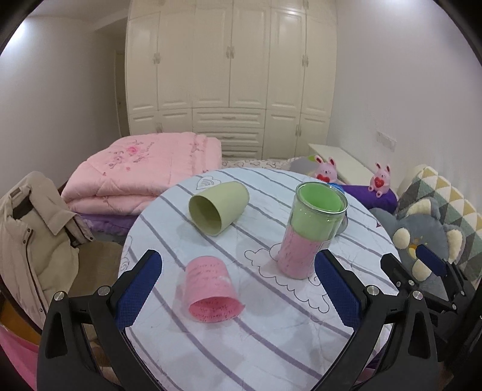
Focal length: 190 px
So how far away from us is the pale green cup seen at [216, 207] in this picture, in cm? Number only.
28.9
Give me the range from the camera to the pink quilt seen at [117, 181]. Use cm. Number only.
77.3
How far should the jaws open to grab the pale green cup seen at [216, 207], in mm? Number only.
71
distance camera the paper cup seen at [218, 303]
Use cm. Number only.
21.2
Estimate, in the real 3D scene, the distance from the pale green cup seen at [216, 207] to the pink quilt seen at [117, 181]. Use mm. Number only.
739
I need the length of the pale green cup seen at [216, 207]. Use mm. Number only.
117
